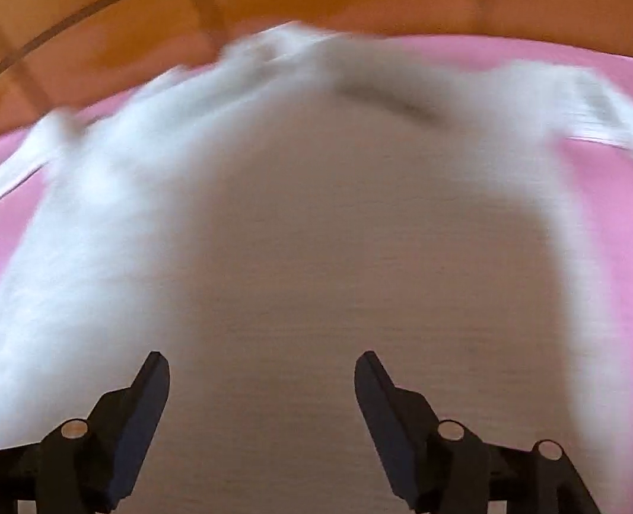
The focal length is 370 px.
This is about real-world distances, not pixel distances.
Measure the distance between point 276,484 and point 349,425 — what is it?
0.124 feet

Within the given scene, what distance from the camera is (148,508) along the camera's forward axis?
0.365ft

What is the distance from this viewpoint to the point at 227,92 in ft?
0.973

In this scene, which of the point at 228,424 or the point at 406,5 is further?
the point at 406,5

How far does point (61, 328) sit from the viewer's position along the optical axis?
7.42 inches

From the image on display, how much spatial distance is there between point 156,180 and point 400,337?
210 millimetres

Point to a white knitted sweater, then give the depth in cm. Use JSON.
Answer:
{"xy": [289, 240], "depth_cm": 20.7}

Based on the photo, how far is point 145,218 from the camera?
0.237 metres

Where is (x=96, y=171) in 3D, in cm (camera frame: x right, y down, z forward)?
(-19.8, -8.1, 28.4)

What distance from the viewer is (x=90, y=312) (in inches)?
7.62

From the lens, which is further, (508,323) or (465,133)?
(465,133)

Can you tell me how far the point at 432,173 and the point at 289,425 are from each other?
16.8cm

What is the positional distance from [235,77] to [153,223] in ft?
0.539

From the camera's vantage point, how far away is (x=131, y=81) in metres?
0.432

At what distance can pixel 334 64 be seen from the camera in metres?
0.288

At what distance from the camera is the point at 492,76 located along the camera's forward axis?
0.235 meters

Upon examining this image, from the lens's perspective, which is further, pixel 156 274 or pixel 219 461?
pixel 156 274

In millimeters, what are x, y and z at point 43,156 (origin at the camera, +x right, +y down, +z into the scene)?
(-328, -127, 343)
